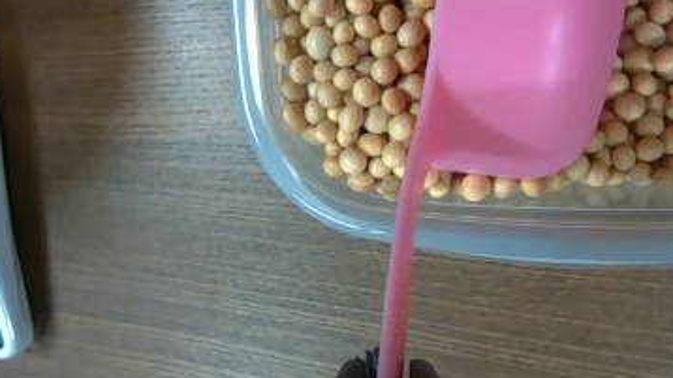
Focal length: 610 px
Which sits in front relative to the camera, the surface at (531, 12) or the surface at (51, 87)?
The surface at (531, 12).
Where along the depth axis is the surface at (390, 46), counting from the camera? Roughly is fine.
About 146 mm.
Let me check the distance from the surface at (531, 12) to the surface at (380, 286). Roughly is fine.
About 140 mm.
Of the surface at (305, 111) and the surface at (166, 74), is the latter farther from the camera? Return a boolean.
True
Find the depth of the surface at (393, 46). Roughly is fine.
About 146 mm.
